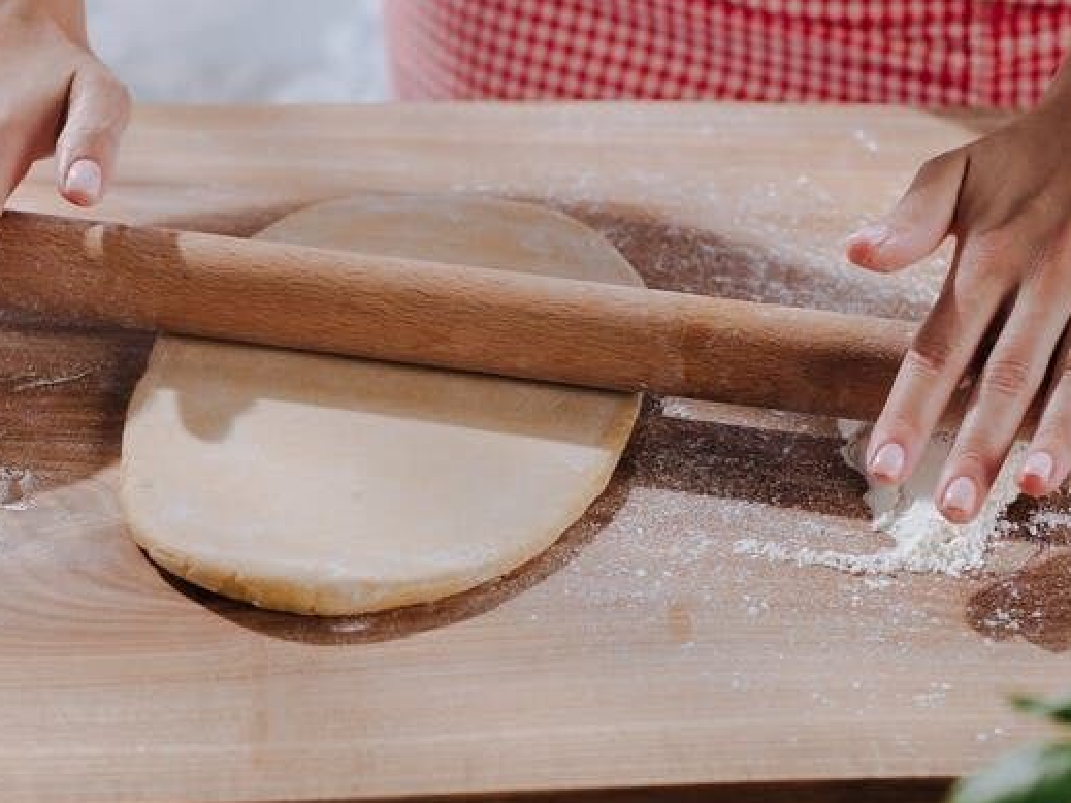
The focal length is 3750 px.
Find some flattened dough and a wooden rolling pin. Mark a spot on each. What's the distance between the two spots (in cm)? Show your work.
Flattened dough: at (370, 438), depth ≈ 123.8 cm
Wooden rolling pin: at (436, 308), depth ≈ 124.7 cm
Gap across the image ≈ 4.8 cm
Depth gap = 124.7 − 123.8 = 0.9 cm
Straight-line distance = √(gap across the image² + depth gap²) = √(4.8² + 0.9²) = 4.9 cm
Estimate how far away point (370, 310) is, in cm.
125.0
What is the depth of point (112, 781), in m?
1.105
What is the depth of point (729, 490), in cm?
122.5
